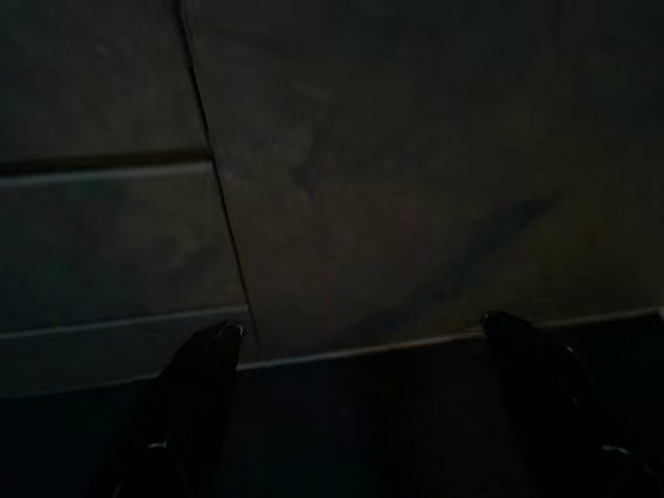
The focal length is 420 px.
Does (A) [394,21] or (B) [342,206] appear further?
(B) [342,206]

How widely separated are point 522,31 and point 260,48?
0.161m

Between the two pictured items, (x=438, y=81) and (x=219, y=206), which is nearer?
(x=438, y=81)

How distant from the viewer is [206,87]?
0.860ft

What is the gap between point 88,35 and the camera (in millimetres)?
226

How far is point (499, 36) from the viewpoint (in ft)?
0.853

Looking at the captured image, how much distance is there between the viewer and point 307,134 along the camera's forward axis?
30.2cm

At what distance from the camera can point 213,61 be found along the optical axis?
249mm

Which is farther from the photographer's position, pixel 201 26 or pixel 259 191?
pixel 259 191

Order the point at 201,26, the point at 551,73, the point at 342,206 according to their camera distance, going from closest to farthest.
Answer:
the point at 201,26
the point at 551,73
the point at 342,206

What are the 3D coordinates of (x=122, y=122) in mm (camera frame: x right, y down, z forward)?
(-139, -83, 274)

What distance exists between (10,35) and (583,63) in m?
0.345

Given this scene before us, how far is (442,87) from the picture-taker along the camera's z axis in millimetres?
284

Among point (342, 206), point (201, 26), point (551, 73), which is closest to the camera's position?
point (201, 26)

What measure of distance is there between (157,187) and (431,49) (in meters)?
0.220

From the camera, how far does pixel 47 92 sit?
0.249 meters

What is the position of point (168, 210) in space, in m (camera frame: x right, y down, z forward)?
(-0.137, -0.032, 0.344)

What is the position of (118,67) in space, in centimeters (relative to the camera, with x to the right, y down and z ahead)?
(-12.7, -10.6, 24.4)

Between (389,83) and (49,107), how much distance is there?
214 mm

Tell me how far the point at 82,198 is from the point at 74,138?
0.195 ft

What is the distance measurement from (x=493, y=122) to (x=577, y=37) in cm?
7.2

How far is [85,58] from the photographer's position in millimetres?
237

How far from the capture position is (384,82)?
0.906 feet
